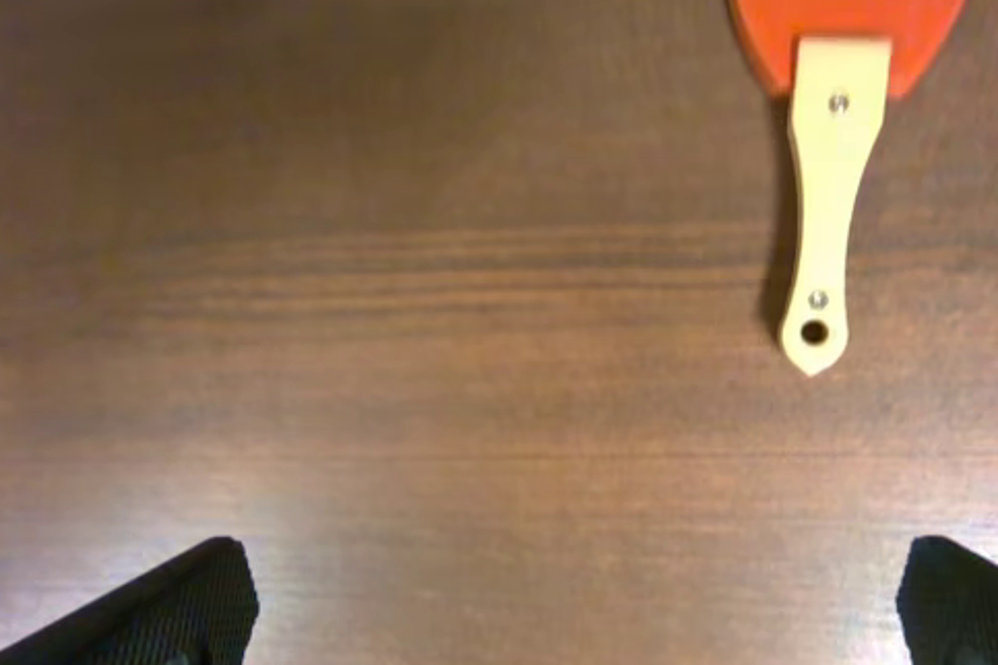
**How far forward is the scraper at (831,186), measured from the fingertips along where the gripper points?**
Roughly 0.188 m ahead of the tips.

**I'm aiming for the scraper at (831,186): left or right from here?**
Right, judging by the image.

